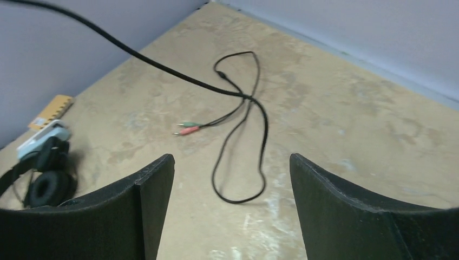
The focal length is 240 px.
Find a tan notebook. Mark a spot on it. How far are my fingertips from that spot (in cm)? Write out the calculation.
Where the fingertips would meet: at (231, 157), depth ≈ 15.0 cm
Tan notebook: at (58, 106), depth ≈ 56.7 cm
Forward = object depth − fingertip depth = 56.7 − 15.0 = 41.7 cm
Right of the fingertips ≈ -42.8 cm
Down from the fingertips ≈ -8.1 cm
Straight-line distance = √(forward² + right² + down²) = √(41.7² + (-42.8)² + (-8.1)²) = 60.3 cm
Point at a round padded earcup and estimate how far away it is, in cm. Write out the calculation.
Pixel: (48, 192)
Edges: (30, 190), (69, 187)
Size in pixels = √((69 − 30)² + (190 − 187)²) = 39 px
True size ≈ 6.6 cm
Depth = focal length × true size / size in pixels = 240 × 6.6 / 39 = 40.6 cm
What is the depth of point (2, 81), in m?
0.55
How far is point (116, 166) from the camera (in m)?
0.41
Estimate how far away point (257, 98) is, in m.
0.39
